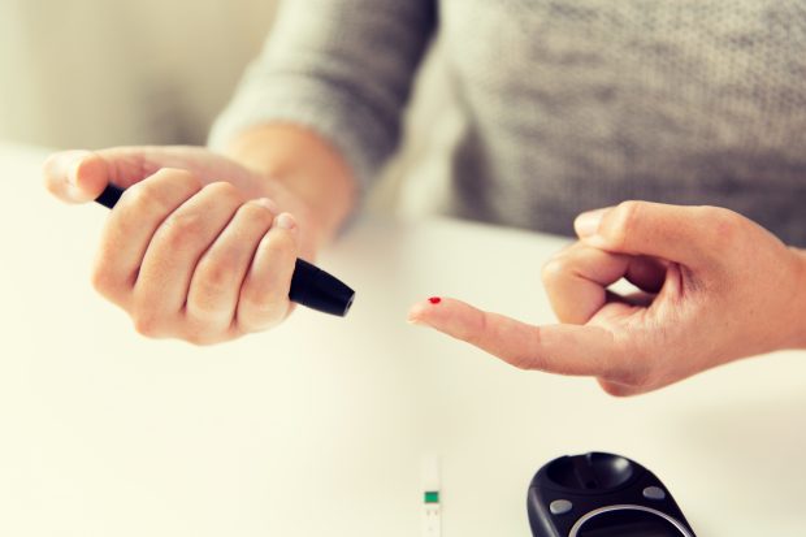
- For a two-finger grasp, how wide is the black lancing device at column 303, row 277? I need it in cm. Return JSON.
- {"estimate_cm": 1.4}
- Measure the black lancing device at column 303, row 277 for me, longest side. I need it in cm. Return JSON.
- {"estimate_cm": 9.8}
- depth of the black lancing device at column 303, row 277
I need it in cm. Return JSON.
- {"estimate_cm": 46.5}
